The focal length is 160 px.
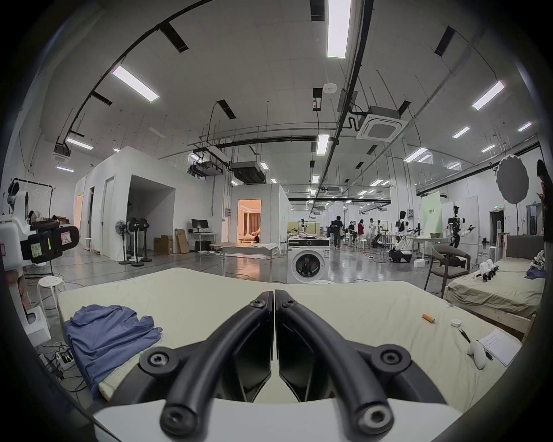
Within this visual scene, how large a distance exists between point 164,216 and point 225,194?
2910 millimetres

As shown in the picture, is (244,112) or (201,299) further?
(244,112)

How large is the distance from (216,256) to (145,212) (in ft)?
11.70

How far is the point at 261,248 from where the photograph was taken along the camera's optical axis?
219.0 centimetres

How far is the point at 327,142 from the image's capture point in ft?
13.52

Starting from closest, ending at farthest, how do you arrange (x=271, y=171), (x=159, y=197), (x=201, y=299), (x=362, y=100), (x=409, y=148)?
(x=201, y=299)
(x=362, y=100)
(x=159, y=197)
(x=409, y=148)
(x=271, y=171)

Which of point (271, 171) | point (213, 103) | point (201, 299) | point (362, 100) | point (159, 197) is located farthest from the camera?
point (271, 171)

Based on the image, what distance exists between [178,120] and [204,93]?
205.9 cm

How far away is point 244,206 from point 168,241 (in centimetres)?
406.4

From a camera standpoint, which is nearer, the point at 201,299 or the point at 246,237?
the point at 201,299

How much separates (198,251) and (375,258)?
6570mm

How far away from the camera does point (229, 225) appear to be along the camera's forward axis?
24.699 ft

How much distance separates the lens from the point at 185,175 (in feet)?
18.54

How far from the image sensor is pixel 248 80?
3678 millimetres

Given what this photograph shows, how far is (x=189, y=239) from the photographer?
587.5 centimetres

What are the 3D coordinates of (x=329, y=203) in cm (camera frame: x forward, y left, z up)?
(846.6, -285.2, 98.6)

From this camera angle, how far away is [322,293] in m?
0.93

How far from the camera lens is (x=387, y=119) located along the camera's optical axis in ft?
8.36

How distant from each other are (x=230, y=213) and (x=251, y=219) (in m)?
1.09

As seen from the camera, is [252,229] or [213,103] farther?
[252,229]

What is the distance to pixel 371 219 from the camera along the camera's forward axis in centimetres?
756.4

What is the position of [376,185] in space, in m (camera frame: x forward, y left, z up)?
(7.821, -5.497, 1.979)

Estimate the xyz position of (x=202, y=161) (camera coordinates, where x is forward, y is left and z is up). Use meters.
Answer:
(6.102, 3.080, 2.482)
